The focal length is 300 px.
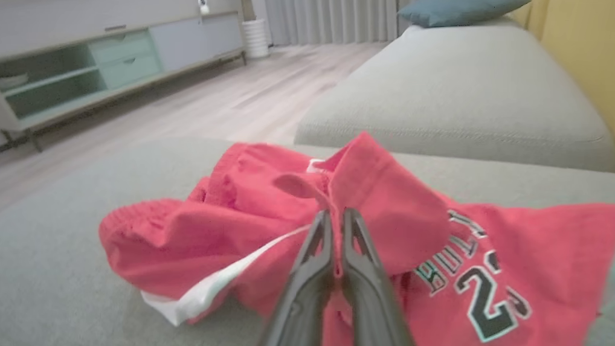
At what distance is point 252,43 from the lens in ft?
11.006

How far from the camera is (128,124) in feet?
6.443

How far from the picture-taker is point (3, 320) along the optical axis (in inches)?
8.84

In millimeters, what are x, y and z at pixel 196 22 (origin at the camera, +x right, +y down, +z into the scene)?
(-909, -1237, 2609)

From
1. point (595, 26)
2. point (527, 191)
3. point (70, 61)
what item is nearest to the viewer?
point (527, 191)

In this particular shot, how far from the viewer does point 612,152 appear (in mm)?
400

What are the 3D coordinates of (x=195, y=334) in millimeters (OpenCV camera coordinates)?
(-68, 99, 180)

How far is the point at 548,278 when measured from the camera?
11.2 cm

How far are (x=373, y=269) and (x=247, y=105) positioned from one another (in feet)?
6.423

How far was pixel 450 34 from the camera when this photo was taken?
108.3cm

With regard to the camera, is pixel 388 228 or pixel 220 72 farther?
pixel 220 72

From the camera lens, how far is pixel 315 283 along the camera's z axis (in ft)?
0.245

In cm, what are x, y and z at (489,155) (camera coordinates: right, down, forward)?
(28.6, -2.8, 44.6)

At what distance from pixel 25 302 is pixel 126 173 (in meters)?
0.213

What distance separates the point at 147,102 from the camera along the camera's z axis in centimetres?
237.3

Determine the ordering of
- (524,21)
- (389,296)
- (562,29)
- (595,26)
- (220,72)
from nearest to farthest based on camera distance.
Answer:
(389,296) < (595,26) < (562,29) < (524,21) < (220,72)

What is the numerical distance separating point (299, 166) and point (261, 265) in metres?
0.120

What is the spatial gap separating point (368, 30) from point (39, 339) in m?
3.881

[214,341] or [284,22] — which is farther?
[284,22]

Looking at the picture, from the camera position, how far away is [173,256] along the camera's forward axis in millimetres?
181

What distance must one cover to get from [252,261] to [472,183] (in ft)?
0.767

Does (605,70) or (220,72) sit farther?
(220,72)

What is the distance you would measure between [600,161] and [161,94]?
2769mm
